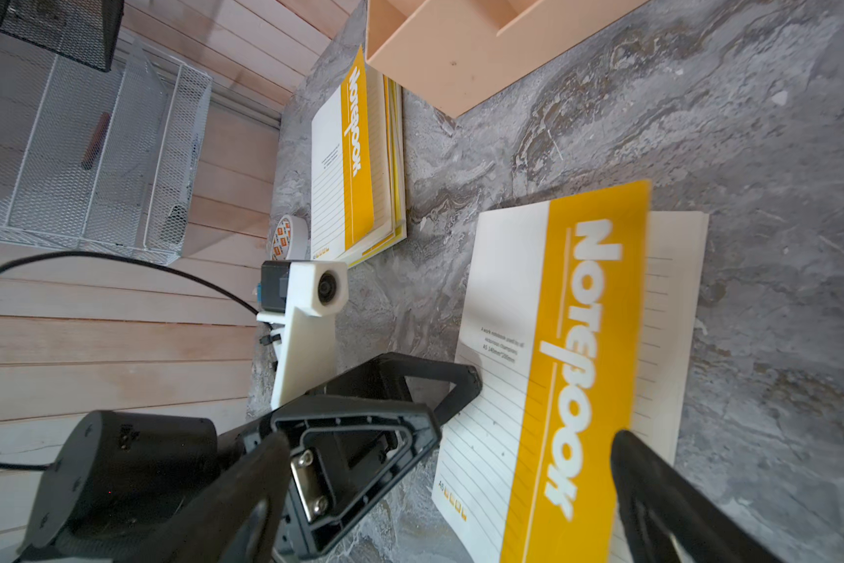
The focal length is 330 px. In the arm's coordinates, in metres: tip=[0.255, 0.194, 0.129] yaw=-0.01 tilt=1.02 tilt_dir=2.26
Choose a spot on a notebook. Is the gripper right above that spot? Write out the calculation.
Notebook: pixel (581, 286)
Spot straight below the gripper: (617, 408)
Gap right in the image ~ -0.014 m
Gap up in the image ~ 0.063 m
Image right, in the arm's axes = (cos(yaw), sin(yaw)) = (cos(-0.01), sin(-0.01)) = (1.000, -0.010)
Image up, in the arm's axes = (-sin(yaw), cos(yaw)) = (0.010, 1.000)
Move = gap right * image right + gap up * image up = -0.014 * (1.000, -0.010) + 0.063 * (0.010, 1.000) = (-0.013, 0.063) m
Target = tip + move = (0.255, 0.194) + (-0.013, 0.063) = (0.242, 0.257) m
Distance to move = sqrt((-0.013)**2 + 0.063**2) = 0.064 m
Lined up (within 0.02 m)? 0.064 >= 0.02, so no
